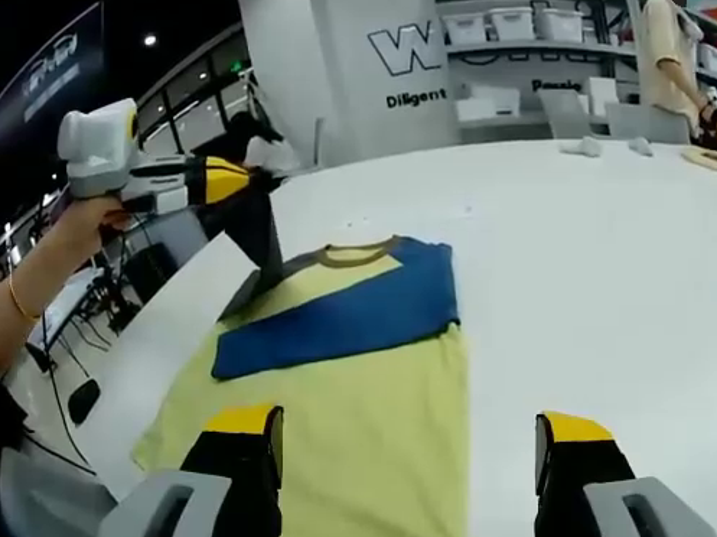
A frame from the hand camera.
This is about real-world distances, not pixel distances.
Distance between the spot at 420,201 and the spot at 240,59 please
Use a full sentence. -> The distance separating the spot at 420,201 and the spot at 240,59 is roughly 3.59m.
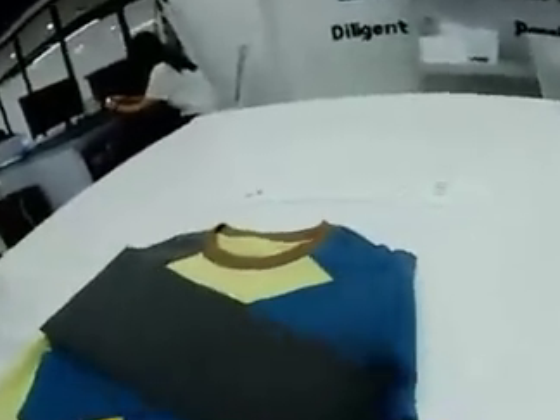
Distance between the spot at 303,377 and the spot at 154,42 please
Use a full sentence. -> The distance separating the spot at 303,377 and the spot at 154,42 is roughly 2.14m.
